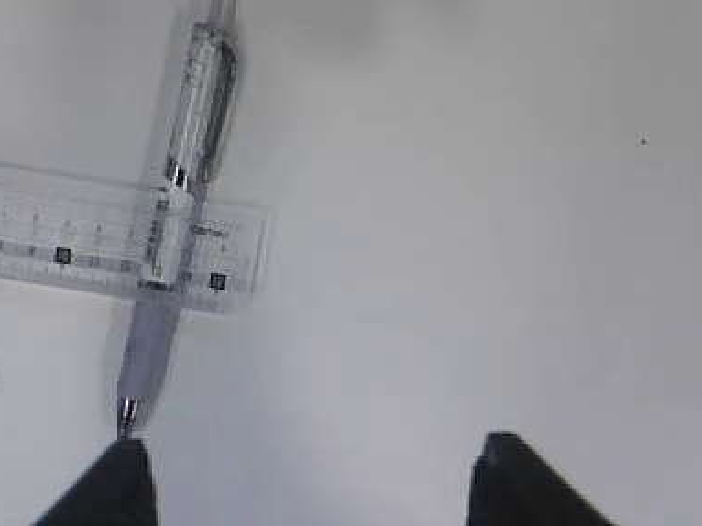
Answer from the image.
### Pixel x=52, y=57 — depth?
291 millimetres

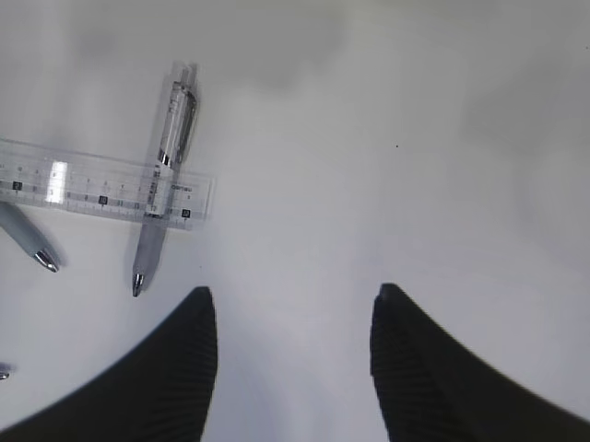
### Pixel x=113, y=321 — depth?
301 millimetres

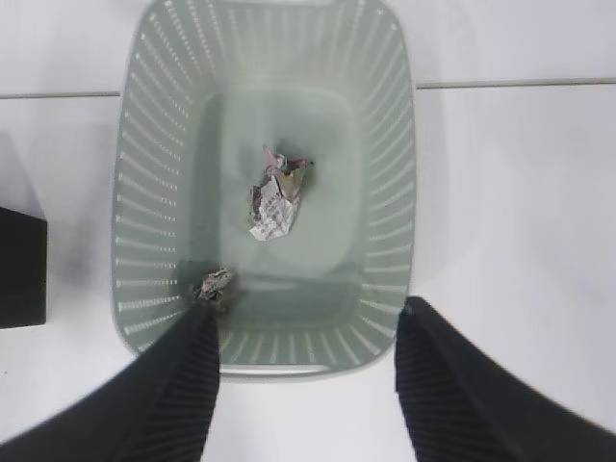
### Pixel x=338, y=393 — depth?
320 millimetres

